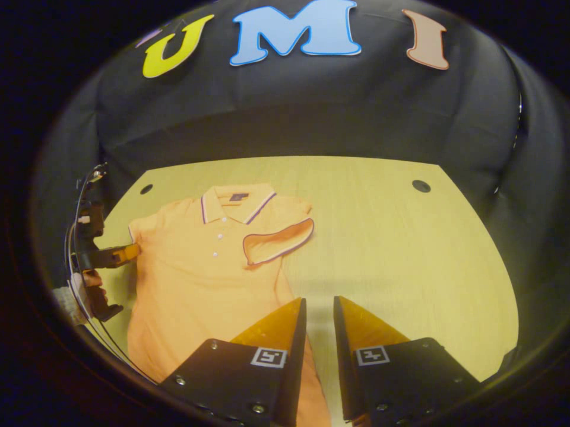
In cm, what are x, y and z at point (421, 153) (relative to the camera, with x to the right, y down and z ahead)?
(43.7, -23.4, 47.8)

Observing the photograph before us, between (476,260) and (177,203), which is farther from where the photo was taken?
(177,203)

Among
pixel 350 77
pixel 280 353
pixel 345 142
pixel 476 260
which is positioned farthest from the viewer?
pixel 345 142

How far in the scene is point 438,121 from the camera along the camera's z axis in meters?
0.377

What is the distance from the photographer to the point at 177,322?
8.73 inches

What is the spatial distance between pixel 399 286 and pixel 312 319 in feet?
0.467

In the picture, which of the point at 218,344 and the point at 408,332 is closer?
the point at 218,344

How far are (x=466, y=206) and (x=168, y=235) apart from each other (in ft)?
2.419

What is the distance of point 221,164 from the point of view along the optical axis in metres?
0.609

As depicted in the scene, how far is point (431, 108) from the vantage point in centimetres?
35.6

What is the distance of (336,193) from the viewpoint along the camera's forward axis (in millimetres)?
423

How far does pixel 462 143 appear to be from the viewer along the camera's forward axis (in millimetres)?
380

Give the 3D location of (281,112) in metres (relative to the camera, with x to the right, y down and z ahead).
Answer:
(-0.022, -0.327, 0.480)

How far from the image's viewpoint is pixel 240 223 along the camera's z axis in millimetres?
377

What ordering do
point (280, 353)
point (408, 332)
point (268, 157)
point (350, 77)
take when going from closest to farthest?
point (280, 353) → point (408, 332) → point (350, 77) → point (268, 157)

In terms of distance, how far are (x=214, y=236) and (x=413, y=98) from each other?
2.133ft

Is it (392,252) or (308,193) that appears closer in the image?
(392,252)

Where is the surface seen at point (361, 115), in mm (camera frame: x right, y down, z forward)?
(202, -320, 445)

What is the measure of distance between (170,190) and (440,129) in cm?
88.0

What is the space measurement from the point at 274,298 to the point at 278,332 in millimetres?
170

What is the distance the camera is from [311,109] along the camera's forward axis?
45.9cm

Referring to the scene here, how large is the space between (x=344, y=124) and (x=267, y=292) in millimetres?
516

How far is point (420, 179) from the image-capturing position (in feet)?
1.413
